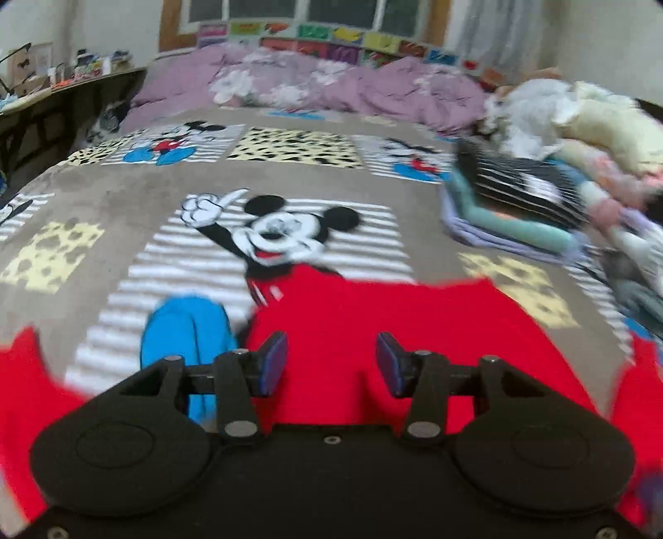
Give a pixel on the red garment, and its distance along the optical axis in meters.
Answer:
[373, 324], 0.255 meters

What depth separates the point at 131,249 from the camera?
0.296m

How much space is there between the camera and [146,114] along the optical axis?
1013 millimetres

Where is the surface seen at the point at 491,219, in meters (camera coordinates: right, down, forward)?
(0.217, -0.067, 0.383)

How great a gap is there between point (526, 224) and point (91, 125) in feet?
5.834

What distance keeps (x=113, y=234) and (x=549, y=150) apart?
1.102 meters

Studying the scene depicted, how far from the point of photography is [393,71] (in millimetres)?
1271

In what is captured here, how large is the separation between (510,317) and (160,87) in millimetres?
1564

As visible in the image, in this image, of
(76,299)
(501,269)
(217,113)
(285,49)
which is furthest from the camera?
(285,49)

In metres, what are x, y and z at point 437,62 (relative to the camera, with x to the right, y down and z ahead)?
(0.546, -1.080, 1.300)

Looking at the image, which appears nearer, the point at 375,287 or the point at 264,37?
the point at 375,287

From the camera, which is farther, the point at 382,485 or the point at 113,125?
the point at 113,125

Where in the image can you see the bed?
(104,199)

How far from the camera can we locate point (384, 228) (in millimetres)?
397

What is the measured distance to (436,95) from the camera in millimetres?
1169

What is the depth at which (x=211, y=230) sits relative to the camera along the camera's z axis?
0.347 meters

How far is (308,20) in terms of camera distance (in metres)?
1.192

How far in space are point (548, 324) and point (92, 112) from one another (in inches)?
84.30

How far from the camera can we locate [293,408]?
0.595 ft
